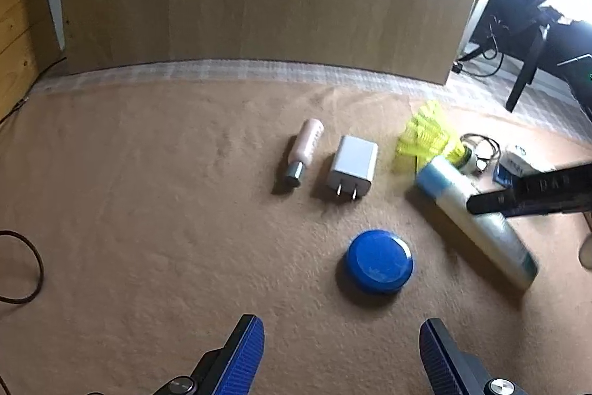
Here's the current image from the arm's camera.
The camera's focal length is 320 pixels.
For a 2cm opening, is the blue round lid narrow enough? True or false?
false
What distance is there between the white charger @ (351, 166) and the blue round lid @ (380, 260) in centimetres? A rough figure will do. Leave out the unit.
8
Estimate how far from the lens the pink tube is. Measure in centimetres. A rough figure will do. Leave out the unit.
27
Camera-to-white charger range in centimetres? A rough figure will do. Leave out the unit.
26
